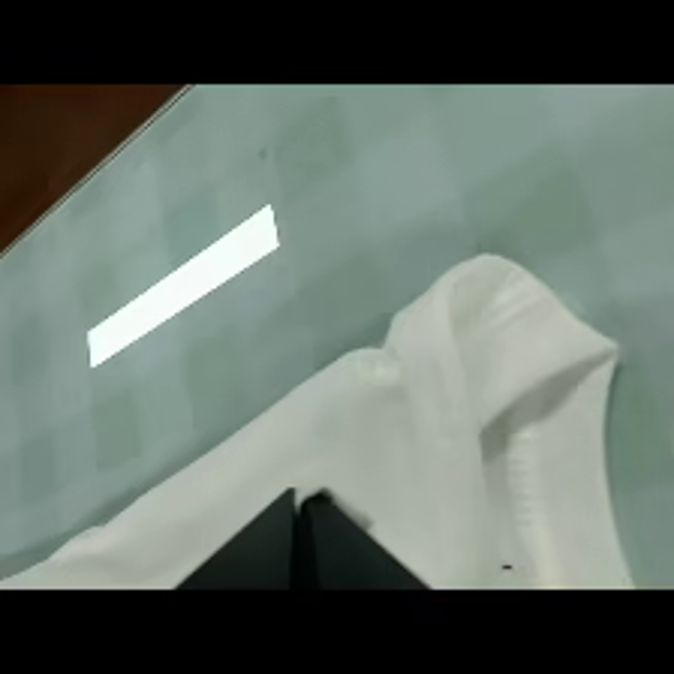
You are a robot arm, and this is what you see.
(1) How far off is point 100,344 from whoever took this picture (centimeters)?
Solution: Looks like 38.5 cm.
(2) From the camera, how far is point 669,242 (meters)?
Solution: Depth: 0.201 m.
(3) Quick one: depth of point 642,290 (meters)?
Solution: Approximately 0.201 m.
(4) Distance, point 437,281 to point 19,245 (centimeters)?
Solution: Approximately 32.0 cm.
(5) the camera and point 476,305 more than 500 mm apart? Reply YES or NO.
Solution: NO.
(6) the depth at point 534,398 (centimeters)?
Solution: Estimated at 21.7 cm.
